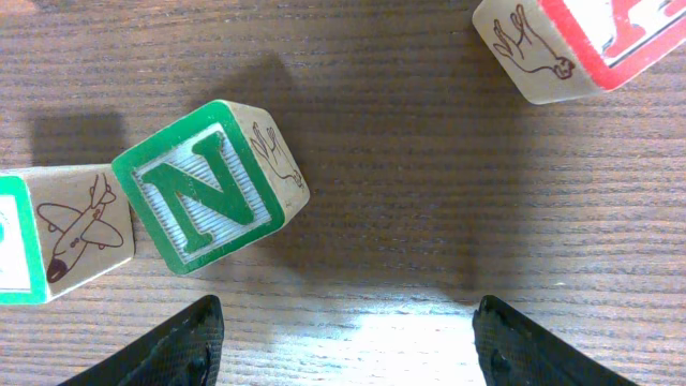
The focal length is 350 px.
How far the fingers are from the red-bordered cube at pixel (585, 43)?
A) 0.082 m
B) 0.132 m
A
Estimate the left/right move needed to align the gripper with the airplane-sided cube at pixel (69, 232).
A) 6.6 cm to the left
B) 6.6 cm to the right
A
